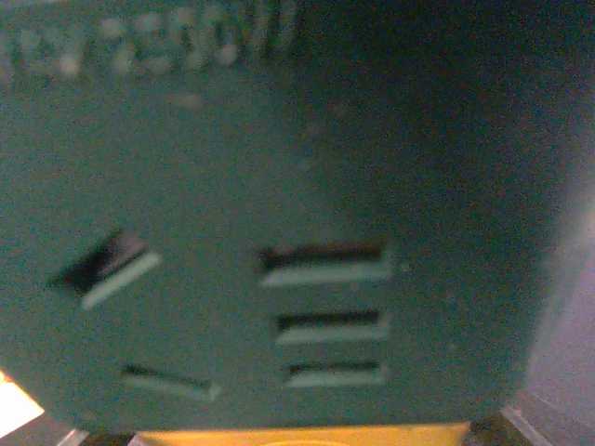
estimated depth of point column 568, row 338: 0.157 meters.
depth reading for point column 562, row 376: 0.144 meters.
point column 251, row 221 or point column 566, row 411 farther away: Point column 566, row 411.
